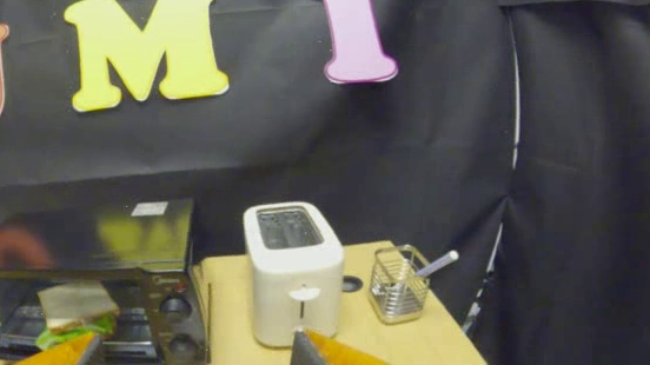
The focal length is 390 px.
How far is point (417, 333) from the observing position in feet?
1.806

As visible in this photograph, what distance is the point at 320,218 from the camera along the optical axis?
23.35 inches

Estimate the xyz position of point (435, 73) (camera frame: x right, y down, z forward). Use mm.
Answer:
(284, -285, 852)

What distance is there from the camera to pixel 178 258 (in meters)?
0.400

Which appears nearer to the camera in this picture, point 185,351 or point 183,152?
point 185,351

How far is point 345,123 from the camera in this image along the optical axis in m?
0.844

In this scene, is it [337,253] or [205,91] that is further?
[205,91]

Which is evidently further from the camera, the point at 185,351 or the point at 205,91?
the point at 205,91

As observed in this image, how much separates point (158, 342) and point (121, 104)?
1.956 feet

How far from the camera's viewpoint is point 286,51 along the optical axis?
77.5 cm

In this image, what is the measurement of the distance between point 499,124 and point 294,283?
75.1 centimetres

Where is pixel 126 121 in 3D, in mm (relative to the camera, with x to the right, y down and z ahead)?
(-430, -159, 741)

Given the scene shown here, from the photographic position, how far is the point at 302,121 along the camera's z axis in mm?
816

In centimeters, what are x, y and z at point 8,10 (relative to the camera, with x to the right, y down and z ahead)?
(-68.9, -49.8, 56.7)

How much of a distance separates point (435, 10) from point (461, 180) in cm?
47.2

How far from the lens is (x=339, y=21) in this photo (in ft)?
2.532

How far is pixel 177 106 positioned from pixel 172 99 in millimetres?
21

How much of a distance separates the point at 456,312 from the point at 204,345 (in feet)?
3.009

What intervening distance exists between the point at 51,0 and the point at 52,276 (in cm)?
73.8

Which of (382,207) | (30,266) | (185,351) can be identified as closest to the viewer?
(30,266)

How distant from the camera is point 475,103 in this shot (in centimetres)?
89.1

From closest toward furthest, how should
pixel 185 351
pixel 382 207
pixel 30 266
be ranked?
pixel 30 266 < pixel 185 351 < pixel 382 207

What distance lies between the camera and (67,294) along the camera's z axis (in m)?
0.441
